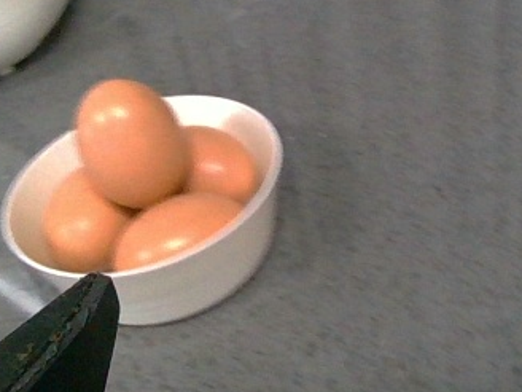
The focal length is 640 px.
### Teleop here, how wide is the egg at pixel [132, 142] so I can set the jaws, in centimetres? Number only.
3.9

### Based on this photo, what's the distance between the egg at pixel [132, 142] and the white bowl at pixel [174, 289], in centimetres? Number only.
5.7

